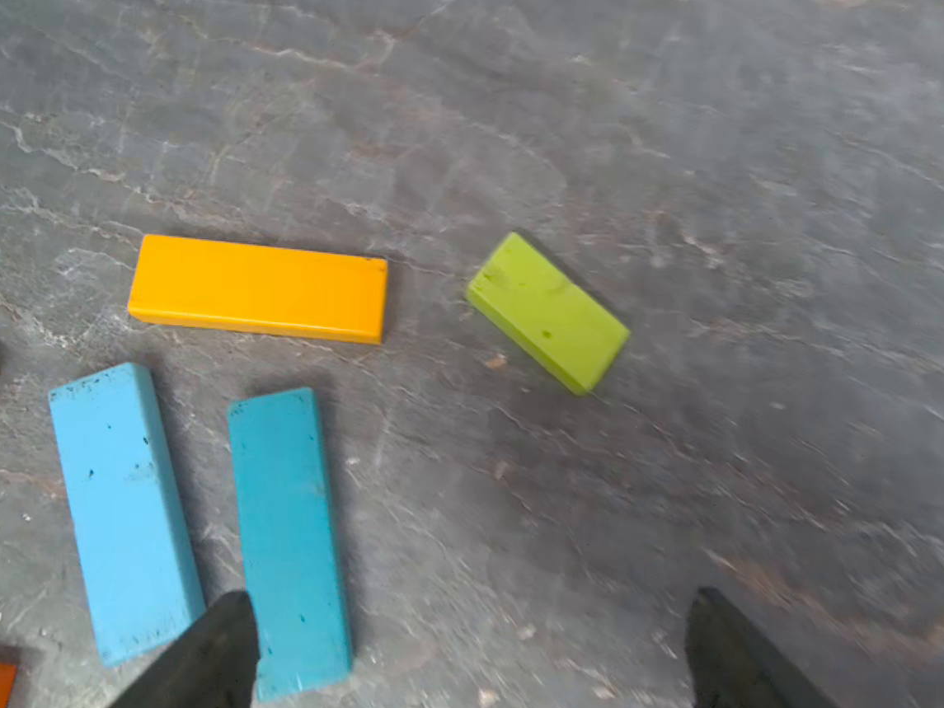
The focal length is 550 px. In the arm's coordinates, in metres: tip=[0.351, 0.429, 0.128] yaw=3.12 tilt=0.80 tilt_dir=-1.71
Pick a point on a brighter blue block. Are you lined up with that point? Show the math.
Brighter blue block: at (131, 532)
Where the gripper would land if it went straight down: (436, 575)
Gap right in the image: about -0.101 m
Gap up in the image: about 0.014 m
Image right, in the arm's axes = (cos(yaw), sin(yaw)) = (cos(3.12), sin(3.12)) = (-1.000, 0.022)
Image up, in the arm's axes = (-sin(yaw), cos(yaw)) = (-0.022, -1.000)
Move = gap right * image right + gap up * image up = -0.101 * (-1.000, 0.022) + 0.014 * (-0.022, -1.000) = (0.101, -0.016) m
Goal = tip + move = (0.351, 0.429) + (0.101, -0.016) = (0.452, 0.413) m
Length of the move = sqrt(0.101^2 + (-0.016)^2) = 0.102 m
Lined up (within 0.02 m)? 0.102 >= 0.02, so no
